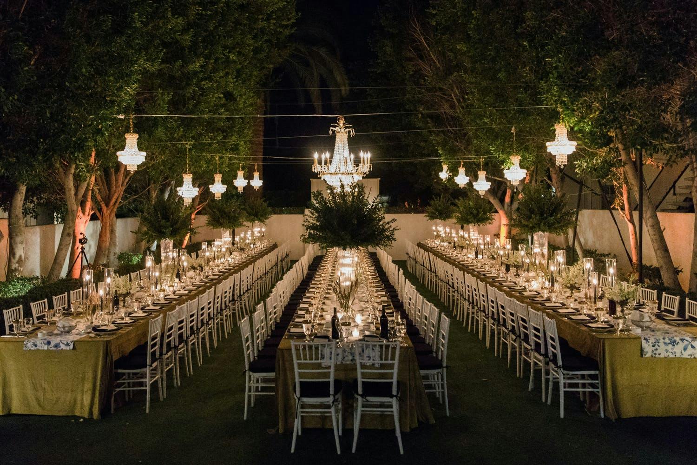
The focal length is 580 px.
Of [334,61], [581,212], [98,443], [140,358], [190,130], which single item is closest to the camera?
[98,443]

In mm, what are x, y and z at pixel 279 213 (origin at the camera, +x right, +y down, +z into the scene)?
(-2924, -797, 24656)

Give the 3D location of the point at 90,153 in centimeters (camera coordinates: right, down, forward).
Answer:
(-426, -130, 960)

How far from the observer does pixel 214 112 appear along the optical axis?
50.8ft

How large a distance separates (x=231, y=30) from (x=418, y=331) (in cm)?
1059

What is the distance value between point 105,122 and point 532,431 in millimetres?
6902

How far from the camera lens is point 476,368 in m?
8.04

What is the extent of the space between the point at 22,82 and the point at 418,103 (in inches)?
667

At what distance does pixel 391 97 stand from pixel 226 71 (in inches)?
447

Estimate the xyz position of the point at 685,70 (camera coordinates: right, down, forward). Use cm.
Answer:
(484, -233, 836)

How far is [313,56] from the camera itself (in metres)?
22.4

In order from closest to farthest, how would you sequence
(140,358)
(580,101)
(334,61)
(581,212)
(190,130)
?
1. (140,358)
2. (580,101)
3. (190,130)
4. (581,212)
5. (334,61)

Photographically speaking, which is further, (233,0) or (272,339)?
(233,0)

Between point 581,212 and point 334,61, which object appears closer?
point 581,212

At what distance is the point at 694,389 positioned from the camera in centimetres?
597

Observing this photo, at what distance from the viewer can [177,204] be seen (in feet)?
44.0

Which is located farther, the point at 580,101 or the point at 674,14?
the point at 580,101

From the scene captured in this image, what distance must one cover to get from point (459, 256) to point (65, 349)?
35.1 ft

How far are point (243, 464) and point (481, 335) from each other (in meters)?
5.60

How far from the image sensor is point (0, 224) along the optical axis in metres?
13.0

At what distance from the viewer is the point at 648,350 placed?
5.97 metres

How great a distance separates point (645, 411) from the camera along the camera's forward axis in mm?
5969

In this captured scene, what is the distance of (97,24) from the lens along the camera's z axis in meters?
7.95
